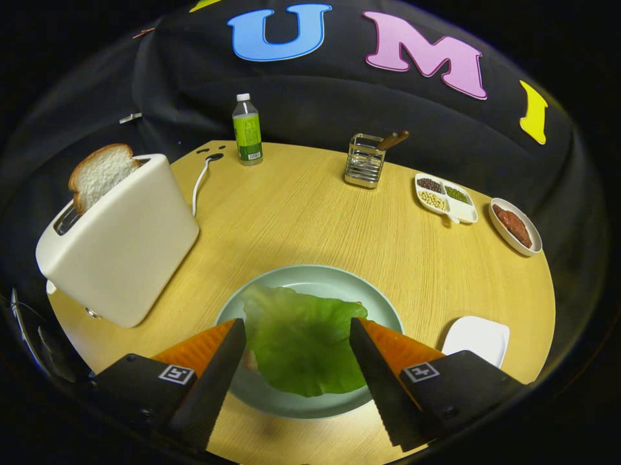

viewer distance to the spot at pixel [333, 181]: 462 mm.
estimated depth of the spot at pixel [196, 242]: 300 mm.
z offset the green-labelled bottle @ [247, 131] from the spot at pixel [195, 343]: 336 mm.
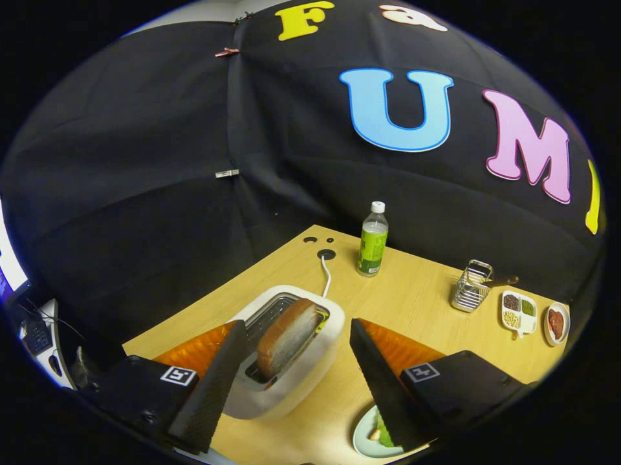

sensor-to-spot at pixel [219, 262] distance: 813 mm.
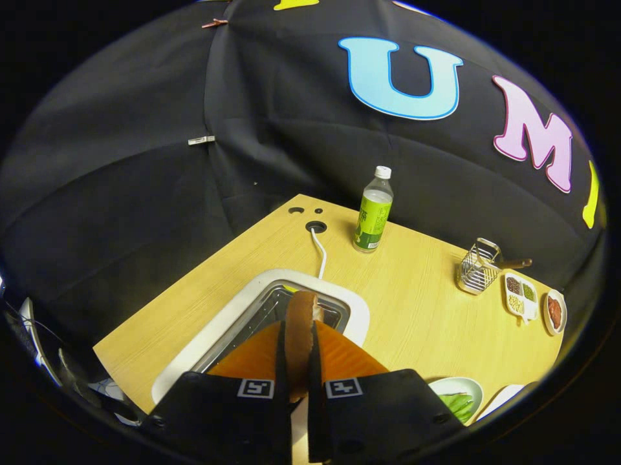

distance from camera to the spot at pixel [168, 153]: 493 mm.
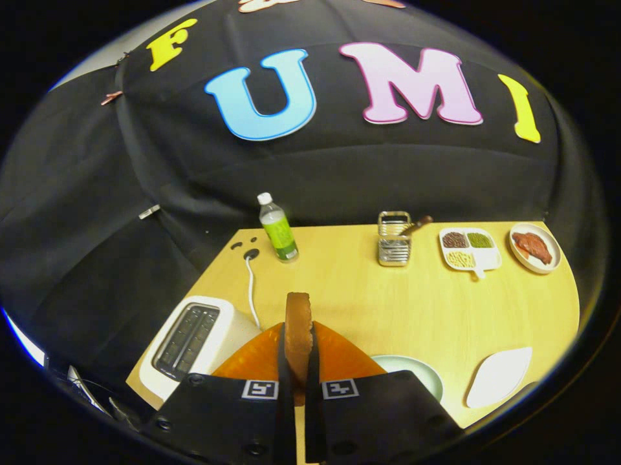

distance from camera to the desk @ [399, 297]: 388 mm.
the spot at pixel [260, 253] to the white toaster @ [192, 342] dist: 439 mm.
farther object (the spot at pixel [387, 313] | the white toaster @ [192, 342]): The spot at pixel [387, 313].
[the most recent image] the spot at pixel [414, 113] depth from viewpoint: 425 mm.
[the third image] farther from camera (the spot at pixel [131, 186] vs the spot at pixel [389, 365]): The spot at pixel [131, 186].
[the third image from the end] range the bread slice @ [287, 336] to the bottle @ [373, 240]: 369 mm.
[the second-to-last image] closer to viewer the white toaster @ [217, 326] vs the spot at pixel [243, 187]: The white toaster @ [217, 326].
